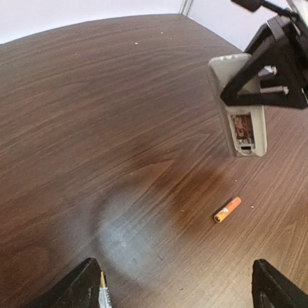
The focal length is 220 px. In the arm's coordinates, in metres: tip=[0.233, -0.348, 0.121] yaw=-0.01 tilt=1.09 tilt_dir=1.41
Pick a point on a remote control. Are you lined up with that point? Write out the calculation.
Remote control: pixel (243, 128)
Where the gripper would land if it went straight down: (141, 284)
Gap right in the picture: about 0.085 m
Gap up in the picture: about 0.149 m
Picture right, in the arm's axes = (cos(yaw), sin(yaw)) = (cos(-0.01), sin(-0.01)) = (1.000, -0.010)
Picture up, in the arm's axes = (-sin(yaw), cos(yaw)) = (0.010, 1.000)
Move = gap right * picture right + gap up * picture up = 0.085 * (1.000, -0.010) + 0.149 * (0.010, 1.000) = (0.086, 0.148) m
New position = tip + move = (0.233, -0.348) + (0.086, 0.148) = (0.319, -0.200) m
Length of the move = sqrt(0.086^2 + 0.148^2) = 0.171 m
Lined up (within 0.02 m)? 0.171 >= 0.02, so no
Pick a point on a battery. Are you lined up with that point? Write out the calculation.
Battery: pixel (227, 210)
Where the gripper would land if it went straight down: (141, 284)
Gap right in the picture: about 0.095 m
Gap up in the picture: about 0.089 m
Picture right, in the arm's axes = (cos(yaw), sin(yaw)) = (cos(-0.01), sin(-0.01)) = (1.000, -0.010)
Picture up, in the arm's axes = (-sin(yaw), cos(yaw)) = (0.010, 1.000)
Move = gap right * picture right + gap up * picture up = 0.095 * (1.000, -0.010) + 0.089 * (0.010, 1.000) = (0.096, 0.088) m
New position = tip + move = (0.233, -0.348) + (0.096, 0.088) = (0.329, -0.260) m
Length of the move = sqrt(0.096^2 + 0.088^2) = 0.130 m
Lined up (within 0.02 m)? 0.130 >= 0.02, so no
